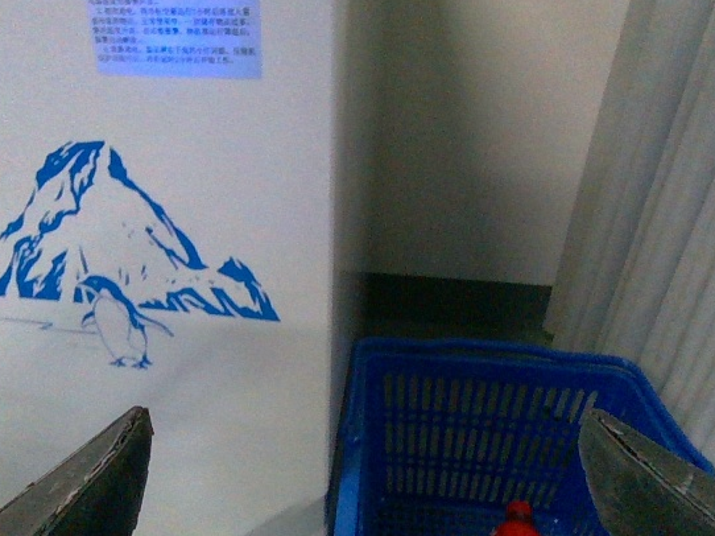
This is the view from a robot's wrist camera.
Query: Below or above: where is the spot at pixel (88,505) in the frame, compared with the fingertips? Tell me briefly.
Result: In the frame, the spot at pixel (88,505) is below the fingertips.
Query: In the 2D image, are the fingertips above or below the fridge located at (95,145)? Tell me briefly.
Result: In the 2D image, the fingertips are below the fridge located at (95,145).
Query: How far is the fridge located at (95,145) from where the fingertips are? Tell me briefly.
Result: The fridge located at (95,145) is 283 mm away.
